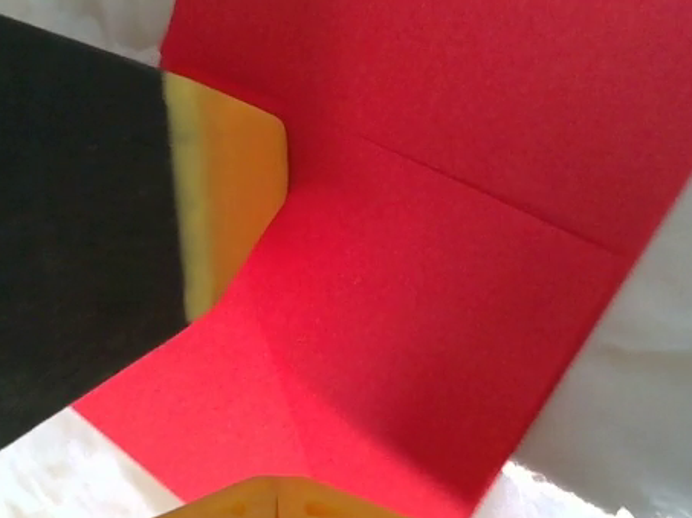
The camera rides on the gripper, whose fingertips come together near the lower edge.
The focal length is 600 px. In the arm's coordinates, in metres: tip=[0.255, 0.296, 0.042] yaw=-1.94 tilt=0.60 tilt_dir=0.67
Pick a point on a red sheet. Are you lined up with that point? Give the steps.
Red sheet: at (501, 84)
Spot straight below the gripper: (352, 439)
Offset right in the image ≈ 0.024 m
Offset up in the image ≈ 0.064 m
Image right, in the arm's axes = (cos(yaw), sin(yaw)) = (cos(-1.94), sin(-1.94)) = (-0.361, -0.933)
Image up, in the arm's axes = (-sin(yaw), cos(yaw)) = (0.933, -0.361)
Move = offset right × image right + offset up × image up = 0.024 × (-0.361, -0.933) + 0.064 × (0.933, -0.361) = (0.051, -0.045) m
Goal = tip + move = (0.255, 0.296) + (0.051, -0.045) = (0.306, 0.251) m
Length of the move = √(0.051² + (-0.045)²) = 0.068 m
Lined up (within 0.02 m)? 0.068 ≥ 0.02, so no
